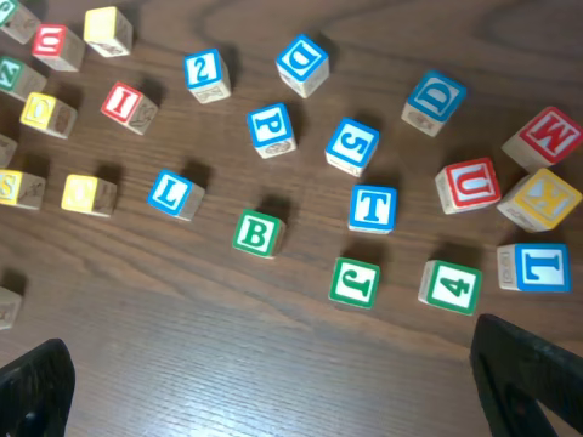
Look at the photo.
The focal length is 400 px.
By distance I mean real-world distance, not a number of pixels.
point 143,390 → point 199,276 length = 4 in
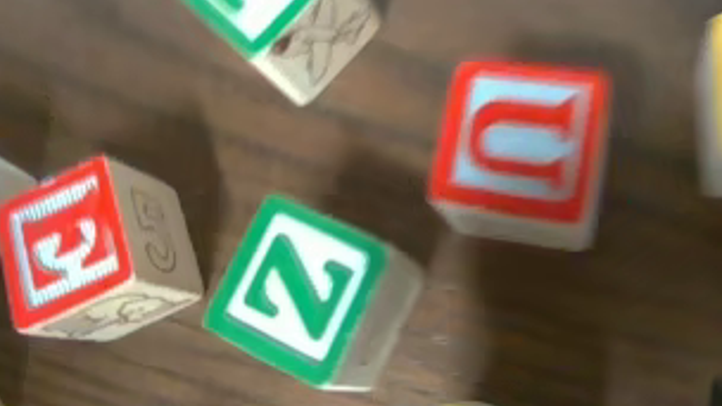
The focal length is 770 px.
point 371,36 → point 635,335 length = 4 in
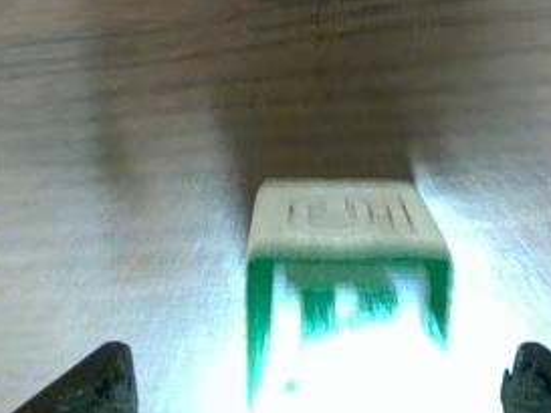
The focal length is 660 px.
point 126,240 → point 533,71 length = 3 in
